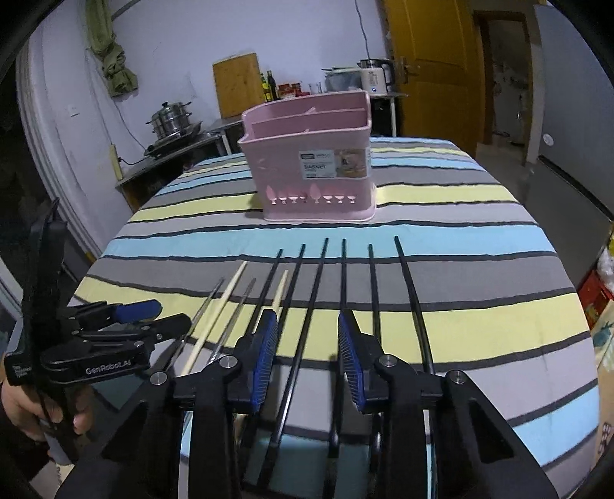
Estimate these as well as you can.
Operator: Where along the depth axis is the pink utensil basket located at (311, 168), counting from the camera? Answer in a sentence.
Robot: In this image, the depth of the pink utensil basket located at (311, 168) is roughly 0.242 m.
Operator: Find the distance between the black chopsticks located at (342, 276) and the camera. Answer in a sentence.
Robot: Measured from the camera, the black chopsticks located at (342, 276) is 0.211 m away.
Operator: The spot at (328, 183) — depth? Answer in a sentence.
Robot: Measured from the camera, the spot at (328, 183) is 0.251 m away.
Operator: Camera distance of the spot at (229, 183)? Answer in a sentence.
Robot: From the viewpoint of this photo, the spot at (229, 183) is 0.419 m away.
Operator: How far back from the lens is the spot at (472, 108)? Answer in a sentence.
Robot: The depth of the spot at (472, 108) is 1.256 m.
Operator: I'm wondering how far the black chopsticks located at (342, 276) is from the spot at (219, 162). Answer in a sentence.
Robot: A straight line from the spot at (219, 162) to the black chopsticks located at (342, 276) would be 0.559 m long.
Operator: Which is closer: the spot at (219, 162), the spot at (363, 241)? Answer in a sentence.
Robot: Between the spot at (363, 241) and the spot at (219, 162), the nearer to the camera turns out to be the spot at (363, 241).
